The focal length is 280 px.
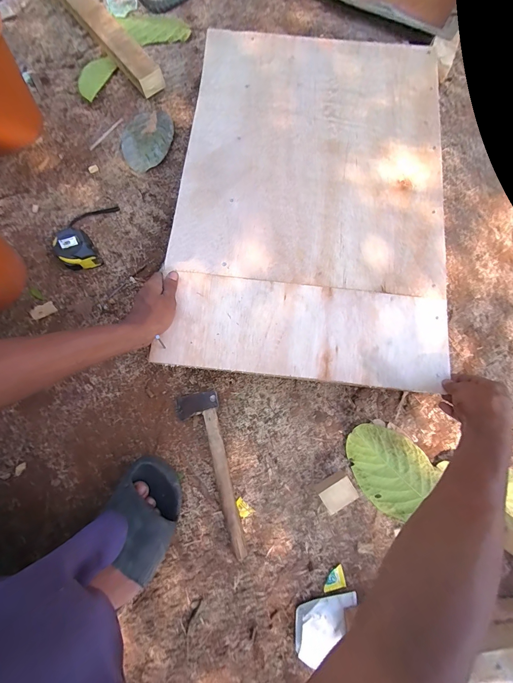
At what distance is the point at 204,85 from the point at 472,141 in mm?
594

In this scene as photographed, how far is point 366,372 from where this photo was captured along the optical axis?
45.3 centimetres

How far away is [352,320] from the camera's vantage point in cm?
47.2

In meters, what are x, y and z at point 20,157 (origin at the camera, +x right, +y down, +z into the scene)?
(-0.488, -0.381, 0.582)

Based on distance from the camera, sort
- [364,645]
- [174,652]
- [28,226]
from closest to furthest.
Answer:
1. [364,645]
2. [174,652]
3. [28,226]

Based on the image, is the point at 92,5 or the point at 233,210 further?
the point at 92,5

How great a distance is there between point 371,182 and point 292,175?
148 millimetres

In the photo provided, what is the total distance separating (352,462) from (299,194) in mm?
492

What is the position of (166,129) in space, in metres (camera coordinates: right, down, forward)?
(-0.195, -0.461, 0.612)

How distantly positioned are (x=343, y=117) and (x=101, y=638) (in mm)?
766

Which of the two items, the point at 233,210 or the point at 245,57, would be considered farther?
the point at 245,57

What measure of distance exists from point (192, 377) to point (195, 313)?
120 millimetres

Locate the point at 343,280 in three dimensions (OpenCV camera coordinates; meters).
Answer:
(0.151, -0.106, 0.486)

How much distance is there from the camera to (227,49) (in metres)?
0.582

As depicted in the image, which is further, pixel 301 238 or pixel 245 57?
pixel 245 57

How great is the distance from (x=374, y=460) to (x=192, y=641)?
0.392 meters

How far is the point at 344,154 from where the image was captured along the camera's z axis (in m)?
0.537

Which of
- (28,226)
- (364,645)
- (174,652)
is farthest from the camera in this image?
(28,226)

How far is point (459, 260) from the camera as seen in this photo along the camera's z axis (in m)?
0.577

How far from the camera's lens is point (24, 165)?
22.99 inches

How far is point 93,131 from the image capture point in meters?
0.608

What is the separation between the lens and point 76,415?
1.602ft

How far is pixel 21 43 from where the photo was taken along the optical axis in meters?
0.652
